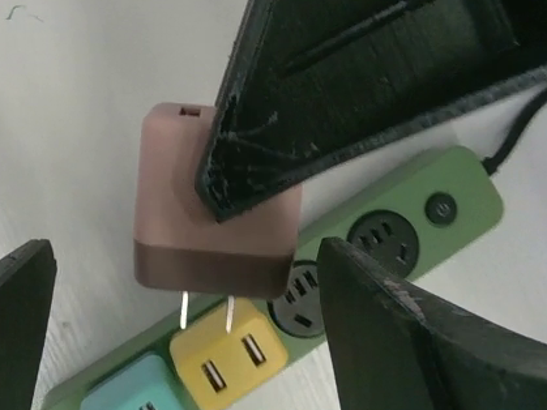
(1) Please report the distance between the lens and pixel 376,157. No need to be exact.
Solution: That's 0.31 m.
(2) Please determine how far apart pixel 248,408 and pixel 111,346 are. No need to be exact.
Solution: approx 0.08 m
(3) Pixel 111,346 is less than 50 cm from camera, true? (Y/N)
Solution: Y
